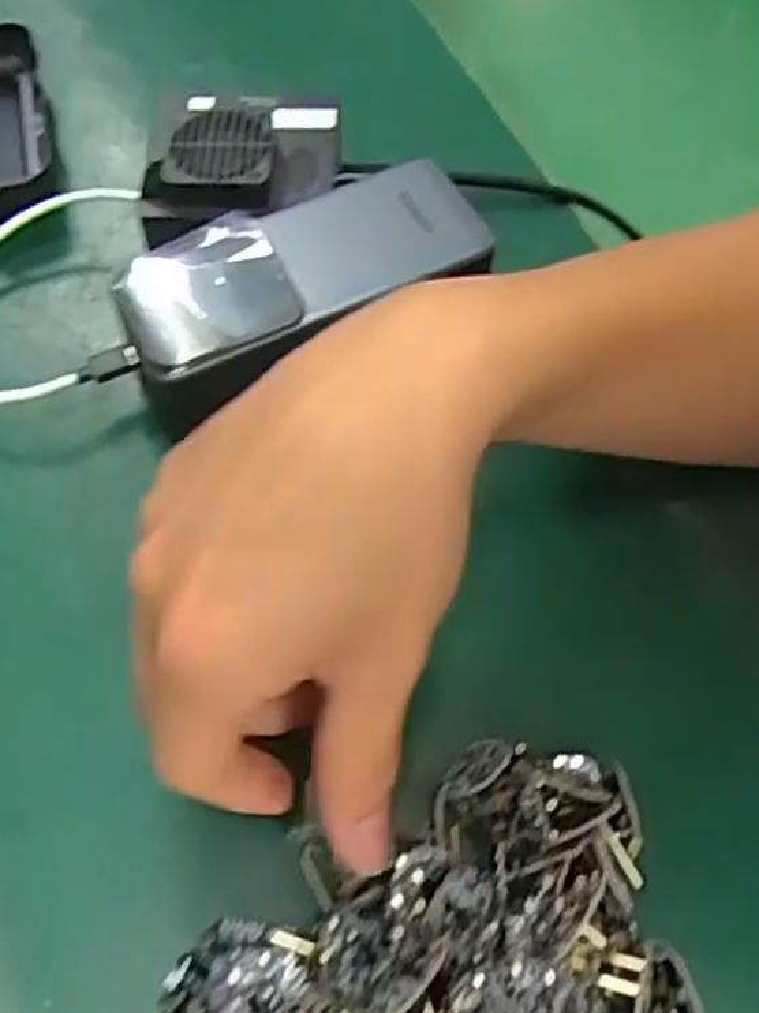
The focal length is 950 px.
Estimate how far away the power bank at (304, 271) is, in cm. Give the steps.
Opposite edges: (124, 329), (465, 199)
Actual size: about 12.9 cm
Size in pixels = sqrt((465 - 124)^2 + (329 - 199)^2) = 365 px
Depth = focal length * actual size / size in pixels = 950 * 12.9 / 365 = 33.6 cm
